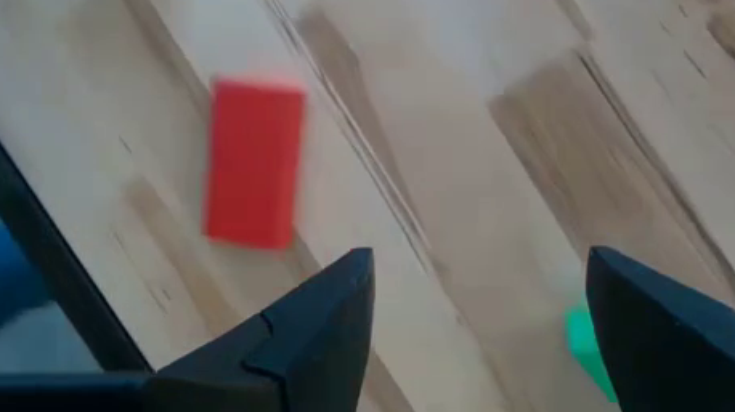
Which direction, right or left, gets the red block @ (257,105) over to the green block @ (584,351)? right
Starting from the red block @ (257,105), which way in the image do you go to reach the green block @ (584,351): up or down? down
